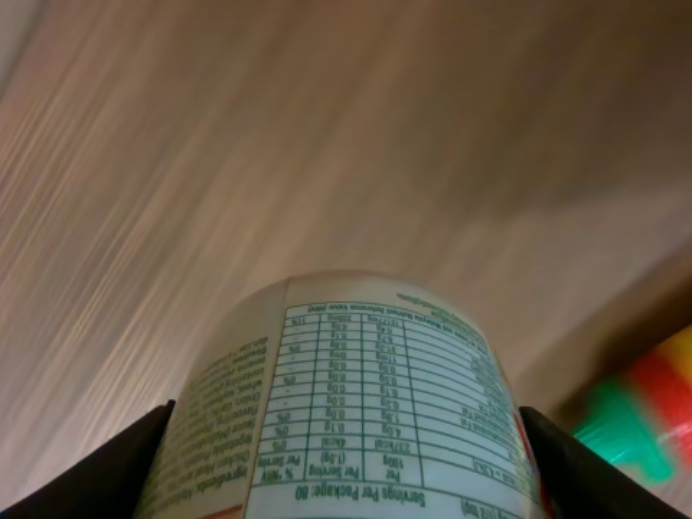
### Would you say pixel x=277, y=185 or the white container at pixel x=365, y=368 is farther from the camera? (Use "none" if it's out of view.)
pixel x=277, y=185

